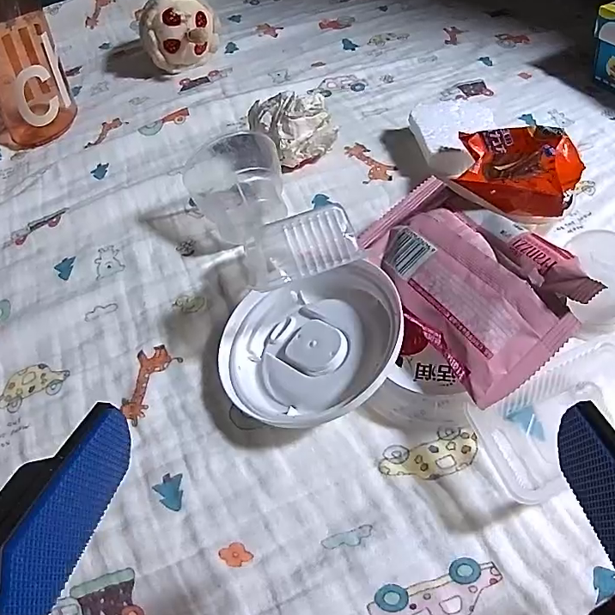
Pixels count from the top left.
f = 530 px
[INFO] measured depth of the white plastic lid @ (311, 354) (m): 0.26
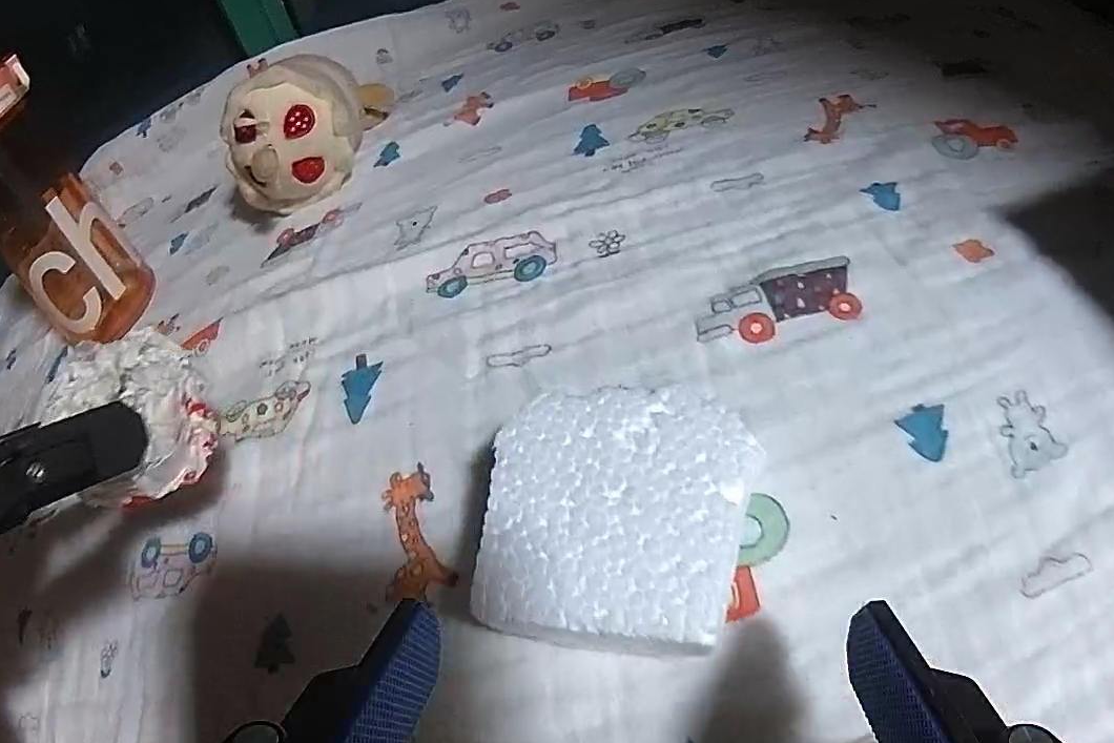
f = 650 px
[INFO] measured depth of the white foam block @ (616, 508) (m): 0.14
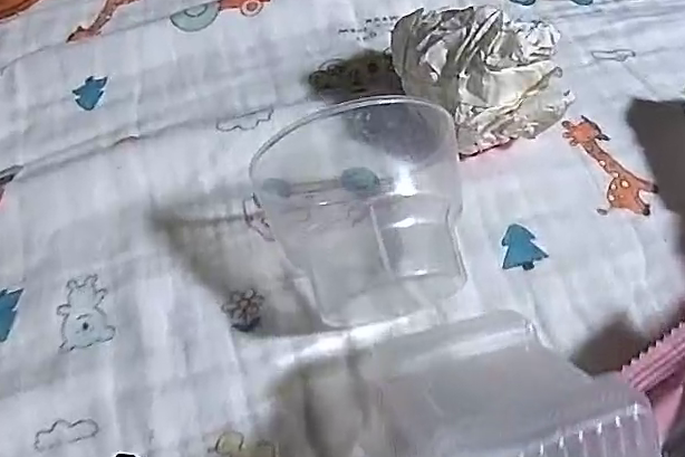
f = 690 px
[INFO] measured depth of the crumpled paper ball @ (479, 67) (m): 0.22
